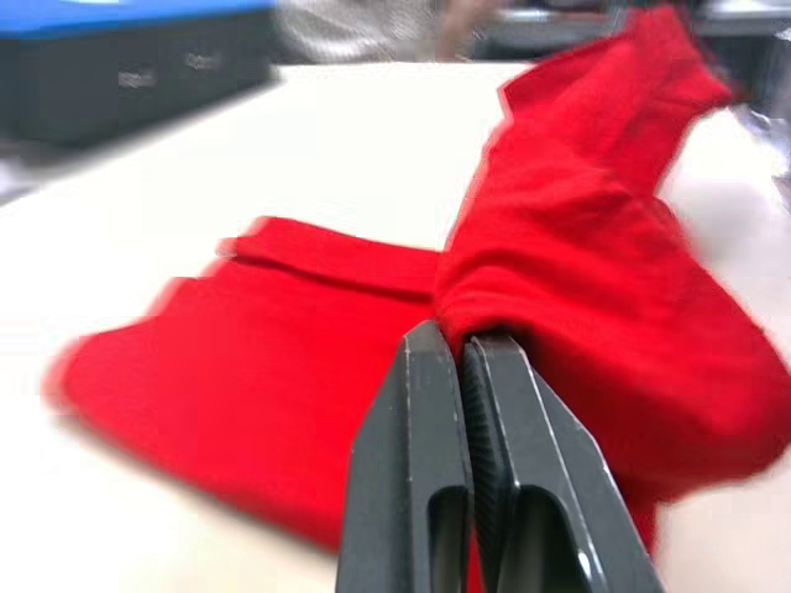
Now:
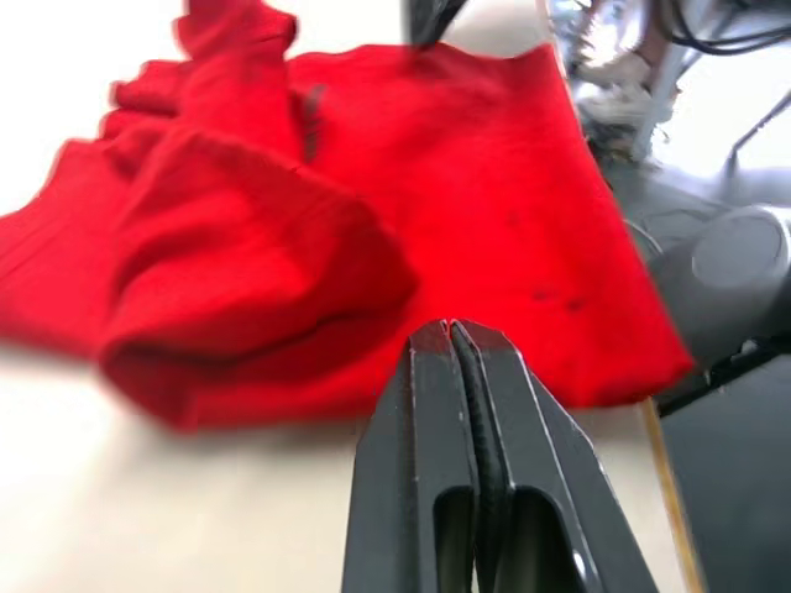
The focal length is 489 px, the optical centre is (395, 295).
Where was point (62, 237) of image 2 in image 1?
hidden
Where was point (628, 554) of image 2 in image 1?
on the gripper
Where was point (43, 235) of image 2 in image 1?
hidden
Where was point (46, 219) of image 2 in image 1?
hidden
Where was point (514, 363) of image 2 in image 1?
on the gripper
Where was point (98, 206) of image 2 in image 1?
hidden
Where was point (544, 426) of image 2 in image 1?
on the gripper
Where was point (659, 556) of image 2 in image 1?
out of view
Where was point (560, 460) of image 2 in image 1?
on the gripper
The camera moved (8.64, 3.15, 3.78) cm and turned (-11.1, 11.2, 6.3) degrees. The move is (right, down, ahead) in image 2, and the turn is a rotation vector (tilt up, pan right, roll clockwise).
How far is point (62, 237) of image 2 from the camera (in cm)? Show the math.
In image 1: hidden, so can't triangulate
Depth by eye ≈ 16.2 cm
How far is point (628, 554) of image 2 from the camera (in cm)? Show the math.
In image 1: it moves with the camera, so can't triangulate
Depth by eye ≈ 5.2 cm
